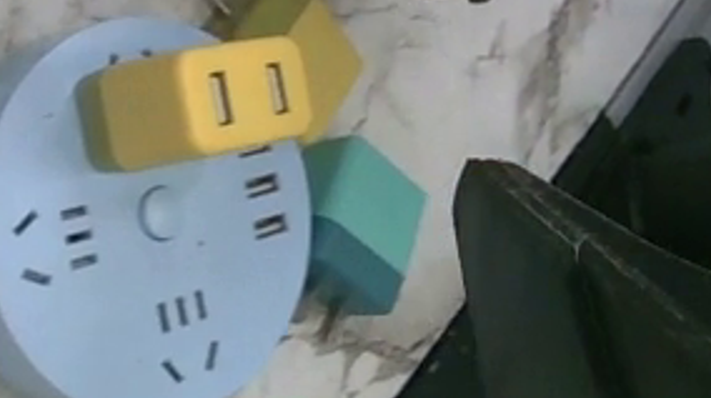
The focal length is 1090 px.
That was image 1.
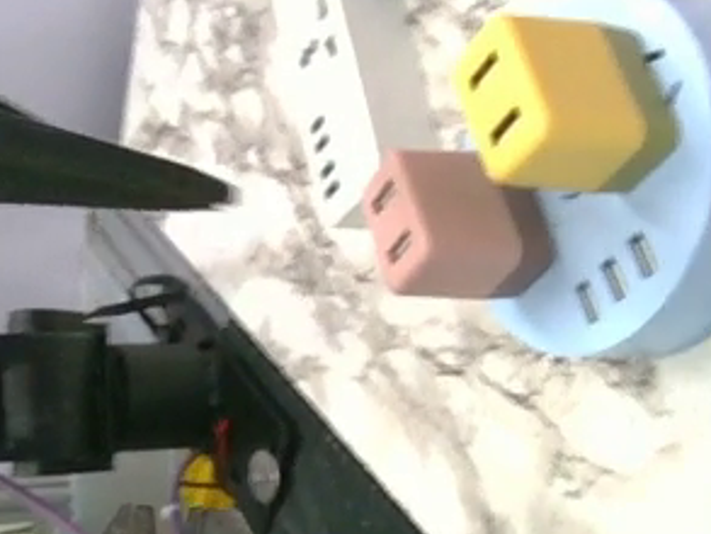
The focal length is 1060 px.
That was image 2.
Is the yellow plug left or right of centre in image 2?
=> right
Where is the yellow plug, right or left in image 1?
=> left
